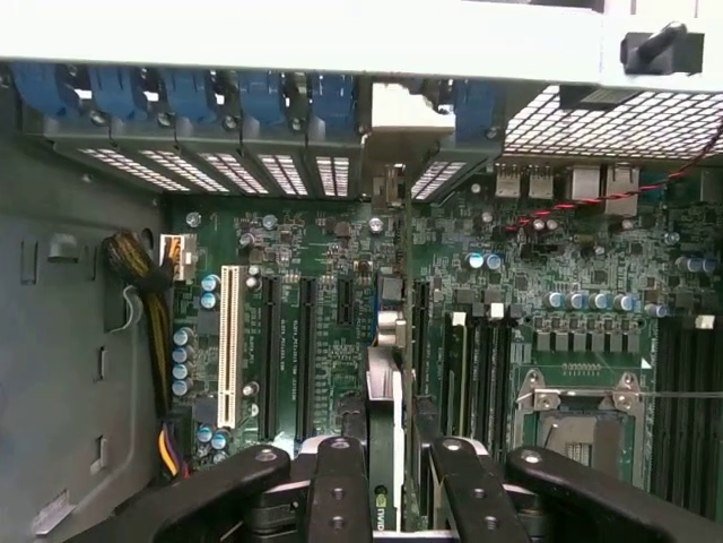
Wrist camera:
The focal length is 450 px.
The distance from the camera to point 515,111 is 152 millimetres.
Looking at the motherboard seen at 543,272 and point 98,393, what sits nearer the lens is point 98,393.
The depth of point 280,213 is 246 millimetres.
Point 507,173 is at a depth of 232 millimetres.
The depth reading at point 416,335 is 243 millimetres.
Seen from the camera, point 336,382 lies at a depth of 247 millimetres.
